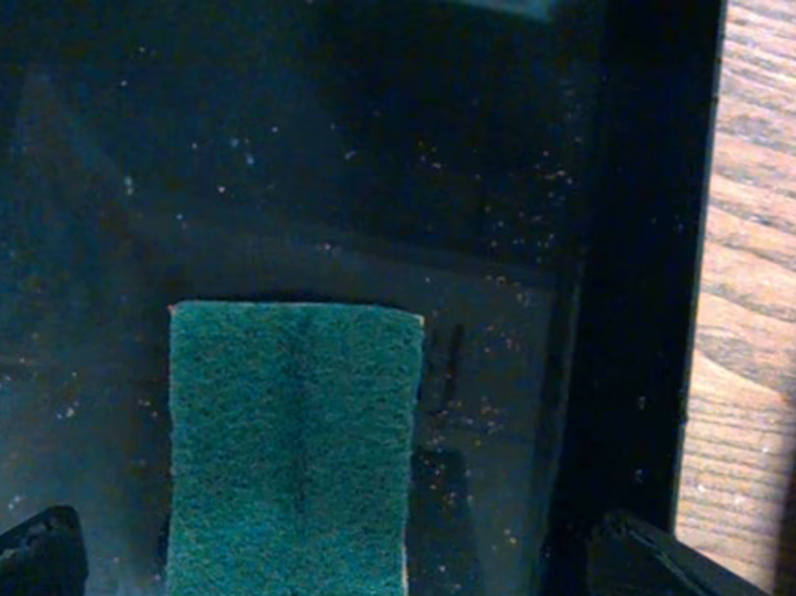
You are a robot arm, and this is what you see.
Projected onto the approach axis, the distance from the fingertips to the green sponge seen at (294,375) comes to 4.5 cm.
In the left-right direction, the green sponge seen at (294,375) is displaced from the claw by 0.9 cm to the left.
